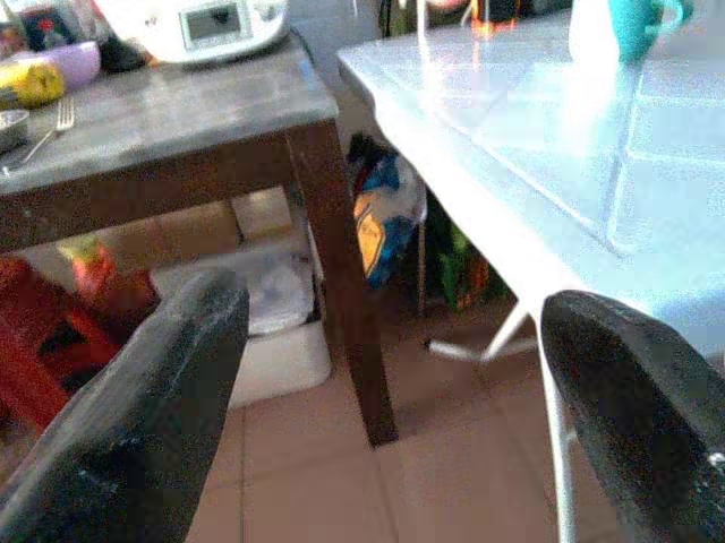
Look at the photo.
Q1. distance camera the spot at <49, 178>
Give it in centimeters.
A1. 47 cm

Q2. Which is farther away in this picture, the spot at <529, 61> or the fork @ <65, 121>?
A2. the fork @ <65, 121>

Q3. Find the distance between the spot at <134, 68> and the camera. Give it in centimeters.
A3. 81 cm

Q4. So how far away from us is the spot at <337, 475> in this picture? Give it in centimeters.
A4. 89 cm

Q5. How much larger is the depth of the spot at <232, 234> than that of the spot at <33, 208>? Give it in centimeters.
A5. 59 cm

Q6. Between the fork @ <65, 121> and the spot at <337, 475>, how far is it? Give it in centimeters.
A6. 74 cm

